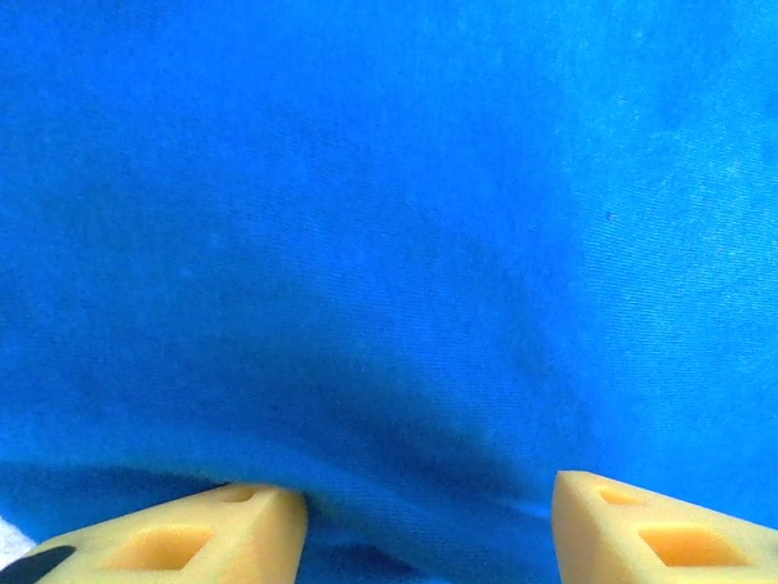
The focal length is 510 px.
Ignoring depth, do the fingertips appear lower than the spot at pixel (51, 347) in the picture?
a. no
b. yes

b. yes

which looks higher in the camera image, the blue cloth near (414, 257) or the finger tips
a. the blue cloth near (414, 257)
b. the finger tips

a. the blue cloth near (414, 257)

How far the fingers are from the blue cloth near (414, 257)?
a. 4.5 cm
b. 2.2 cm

a. 4.5 cm

